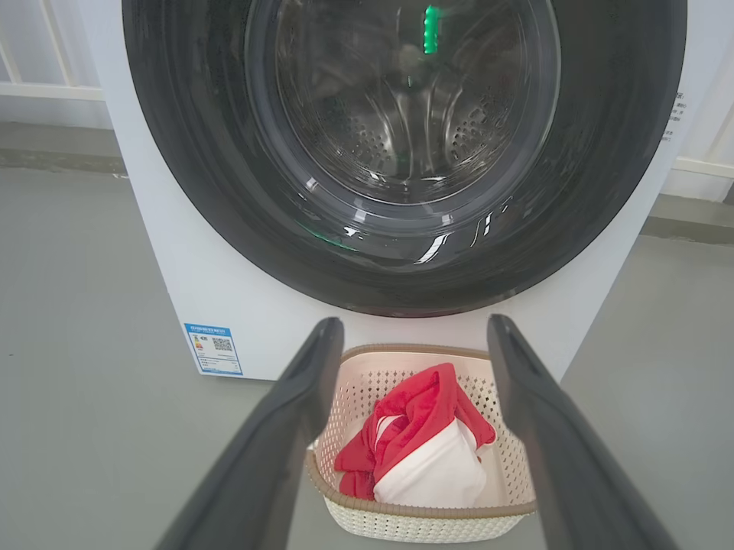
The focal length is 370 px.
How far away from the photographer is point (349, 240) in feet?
1.54

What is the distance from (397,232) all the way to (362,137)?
11.9 centimetres

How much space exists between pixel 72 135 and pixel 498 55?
1.39 metres

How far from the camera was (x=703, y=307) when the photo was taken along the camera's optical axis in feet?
3.17

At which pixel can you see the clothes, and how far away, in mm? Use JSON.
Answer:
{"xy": [420, 451], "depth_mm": 445}

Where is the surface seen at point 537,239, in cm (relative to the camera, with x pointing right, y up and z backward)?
(20.1, 4.2, -41.8)

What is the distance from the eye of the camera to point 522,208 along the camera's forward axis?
424mm

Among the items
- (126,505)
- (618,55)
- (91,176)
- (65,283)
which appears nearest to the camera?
(618,55)

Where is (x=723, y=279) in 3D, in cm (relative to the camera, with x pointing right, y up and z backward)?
(121.1, -1.0, -109.5)

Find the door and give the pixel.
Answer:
(407, 122)

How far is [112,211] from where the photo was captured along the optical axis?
3.256 feet

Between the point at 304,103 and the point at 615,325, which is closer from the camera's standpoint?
the point at 304,103

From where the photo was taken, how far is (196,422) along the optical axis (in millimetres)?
575

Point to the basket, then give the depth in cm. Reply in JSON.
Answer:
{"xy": [420, 523], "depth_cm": 41.3}

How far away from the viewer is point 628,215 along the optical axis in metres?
0.40

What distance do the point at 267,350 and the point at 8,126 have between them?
133.3cm

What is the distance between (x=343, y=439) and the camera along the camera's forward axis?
556 millimetres

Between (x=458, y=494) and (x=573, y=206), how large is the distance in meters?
0.38

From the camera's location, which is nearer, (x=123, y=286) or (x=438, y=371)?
(x=438, y=371)

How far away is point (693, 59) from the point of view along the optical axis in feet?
1.02
